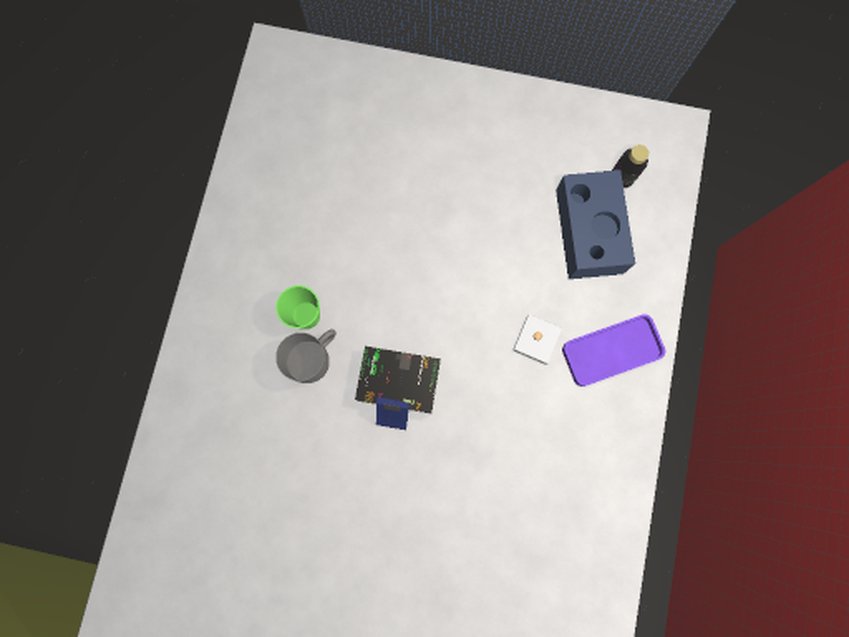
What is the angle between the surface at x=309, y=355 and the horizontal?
0 degrees.
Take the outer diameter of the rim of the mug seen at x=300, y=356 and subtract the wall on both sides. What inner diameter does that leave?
7.9 cm.
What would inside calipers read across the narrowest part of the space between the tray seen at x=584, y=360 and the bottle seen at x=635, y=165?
24.3 cm.
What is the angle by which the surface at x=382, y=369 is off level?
0 degrees.
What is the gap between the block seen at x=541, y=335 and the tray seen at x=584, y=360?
1.6 cm.
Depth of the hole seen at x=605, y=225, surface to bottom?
2.0 cm.
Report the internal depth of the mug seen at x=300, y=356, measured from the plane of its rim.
7.5 cm.
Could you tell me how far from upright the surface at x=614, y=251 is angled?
90 degrees.
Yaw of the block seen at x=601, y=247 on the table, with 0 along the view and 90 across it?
5 degrees.
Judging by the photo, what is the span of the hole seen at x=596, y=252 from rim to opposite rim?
2.5 cm.
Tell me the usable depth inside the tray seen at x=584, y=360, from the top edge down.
1.6 cm.
